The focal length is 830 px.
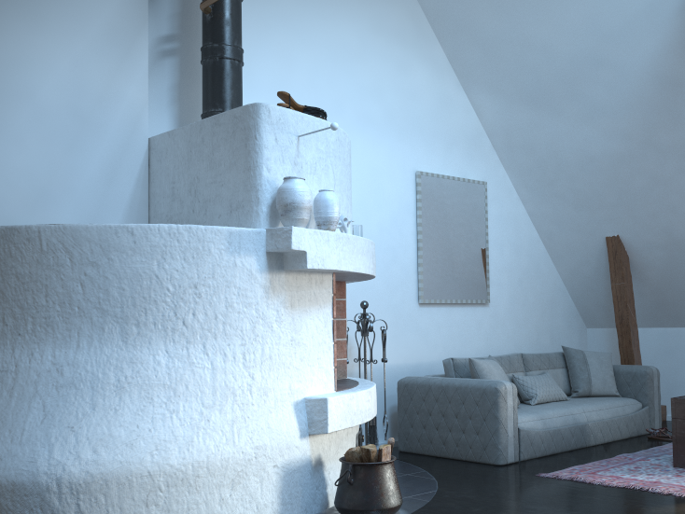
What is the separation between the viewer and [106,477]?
3.82 meters

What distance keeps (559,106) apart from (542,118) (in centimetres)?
24

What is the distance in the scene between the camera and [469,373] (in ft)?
22.1

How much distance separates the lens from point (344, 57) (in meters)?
6.96

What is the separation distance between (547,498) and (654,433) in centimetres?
271

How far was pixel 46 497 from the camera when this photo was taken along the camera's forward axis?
12.2 ft

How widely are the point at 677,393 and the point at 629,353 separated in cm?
76

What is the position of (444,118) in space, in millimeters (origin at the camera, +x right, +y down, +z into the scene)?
(960, -1303, 7739)

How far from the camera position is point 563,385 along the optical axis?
7499 mm

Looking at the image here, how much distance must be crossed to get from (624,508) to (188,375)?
8.21 ft

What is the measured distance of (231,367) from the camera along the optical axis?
4.37 metres

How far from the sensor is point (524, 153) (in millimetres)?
8002

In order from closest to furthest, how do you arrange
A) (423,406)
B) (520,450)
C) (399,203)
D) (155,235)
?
(155,235) → (520,450) → (423,406) → (399,203)

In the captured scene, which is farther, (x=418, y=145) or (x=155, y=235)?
(x=418, y=145)

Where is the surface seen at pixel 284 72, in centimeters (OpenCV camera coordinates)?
(-45, -144, 653)

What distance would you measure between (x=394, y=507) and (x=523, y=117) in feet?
14.6

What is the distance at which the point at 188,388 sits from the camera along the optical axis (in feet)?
13.8

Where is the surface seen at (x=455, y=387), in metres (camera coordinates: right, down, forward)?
(0.87, 1.00, 6.30)

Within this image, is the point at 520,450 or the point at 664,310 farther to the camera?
the point at 664,310

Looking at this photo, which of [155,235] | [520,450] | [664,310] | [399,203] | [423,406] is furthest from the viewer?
[664,310]

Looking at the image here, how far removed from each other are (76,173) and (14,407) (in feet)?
5.60

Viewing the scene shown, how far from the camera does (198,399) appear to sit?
4.21 m

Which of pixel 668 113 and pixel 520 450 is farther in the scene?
pixel 668 113
